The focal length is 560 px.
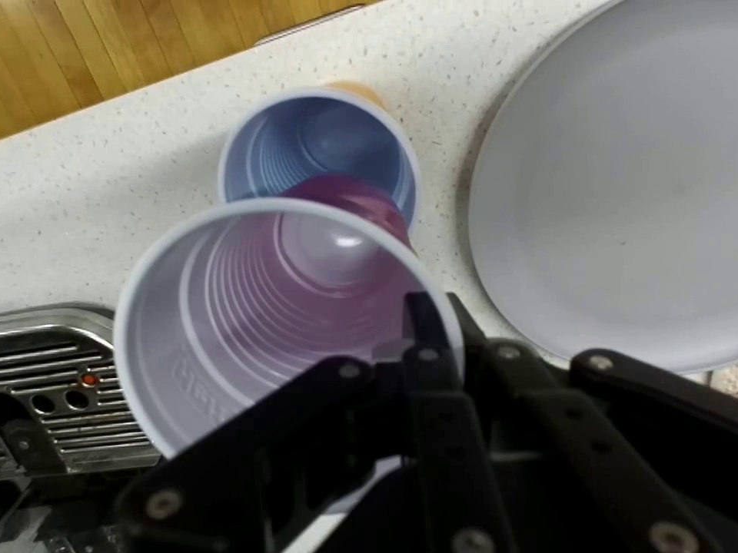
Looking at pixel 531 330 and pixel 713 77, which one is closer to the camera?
pixel 713 77

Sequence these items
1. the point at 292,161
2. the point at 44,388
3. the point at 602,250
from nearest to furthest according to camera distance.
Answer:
1. the point at 292,161
2. the point at 602,250
3. the point at 44,388

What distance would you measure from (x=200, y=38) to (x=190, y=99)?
874 millimetres

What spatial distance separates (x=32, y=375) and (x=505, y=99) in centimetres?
39.5

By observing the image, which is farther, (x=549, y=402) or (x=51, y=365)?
(x=51, y=365)

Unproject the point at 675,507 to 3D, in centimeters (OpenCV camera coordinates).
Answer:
(4.0, 3.0, 7.7)

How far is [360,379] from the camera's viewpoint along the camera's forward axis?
0.389ft

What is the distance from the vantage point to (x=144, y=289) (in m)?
0.15

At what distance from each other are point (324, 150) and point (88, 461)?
0.33 metres

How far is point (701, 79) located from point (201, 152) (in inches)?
12.10

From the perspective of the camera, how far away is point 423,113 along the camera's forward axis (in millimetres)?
356

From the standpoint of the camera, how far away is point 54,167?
0.39 metres

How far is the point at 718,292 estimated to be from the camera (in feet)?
1.30

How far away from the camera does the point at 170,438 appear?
15.8 cm

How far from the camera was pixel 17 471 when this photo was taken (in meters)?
0.46

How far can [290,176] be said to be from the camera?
31.9 centimetres

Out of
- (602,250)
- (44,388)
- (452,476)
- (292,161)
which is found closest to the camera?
(452,476)

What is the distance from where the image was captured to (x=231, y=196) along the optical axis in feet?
0.83

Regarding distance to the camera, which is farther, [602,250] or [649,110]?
[602,250]

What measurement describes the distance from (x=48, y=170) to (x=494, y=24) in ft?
1.03

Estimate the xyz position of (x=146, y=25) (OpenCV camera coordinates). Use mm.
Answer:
(-452, -510, 1116)

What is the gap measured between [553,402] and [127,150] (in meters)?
0.36

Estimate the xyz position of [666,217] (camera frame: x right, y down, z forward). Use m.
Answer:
(0.190, -0.038, 0.376)
